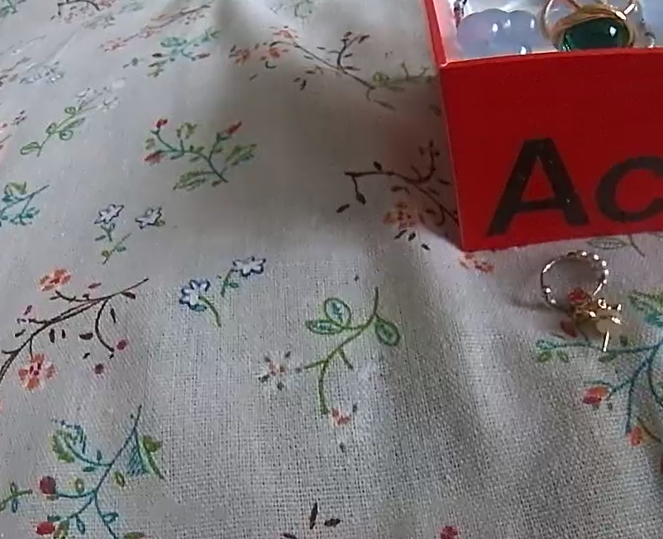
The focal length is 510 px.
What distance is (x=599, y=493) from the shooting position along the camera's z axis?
0.105m

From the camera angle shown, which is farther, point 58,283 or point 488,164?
point 58,283

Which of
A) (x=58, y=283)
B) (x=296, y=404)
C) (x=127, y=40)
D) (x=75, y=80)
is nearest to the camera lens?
(x=296, y=404)

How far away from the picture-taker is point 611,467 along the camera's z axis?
108 mm

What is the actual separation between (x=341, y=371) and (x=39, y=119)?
20.1 cm

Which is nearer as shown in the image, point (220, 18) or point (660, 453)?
point (660, 453)

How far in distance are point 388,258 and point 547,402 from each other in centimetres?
5.6

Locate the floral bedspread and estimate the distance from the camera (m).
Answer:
(279, 293), 0.153 m

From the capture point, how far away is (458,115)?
0.128m

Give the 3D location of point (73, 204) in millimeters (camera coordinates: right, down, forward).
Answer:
(-90, -25, 199)

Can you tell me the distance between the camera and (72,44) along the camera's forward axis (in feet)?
1.045

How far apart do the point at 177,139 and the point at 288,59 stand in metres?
0.054

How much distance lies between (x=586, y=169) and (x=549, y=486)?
0.247ft

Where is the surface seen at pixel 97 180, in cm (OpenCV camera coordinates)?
(-8.3, -3.4, 20.5)

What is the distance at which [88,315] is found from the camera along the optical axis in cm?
15.9

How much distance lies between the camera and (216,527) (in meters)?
0.115

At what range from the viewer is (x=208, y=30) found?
0.889 feet

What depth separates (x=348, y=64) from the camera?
22.8 centimetres
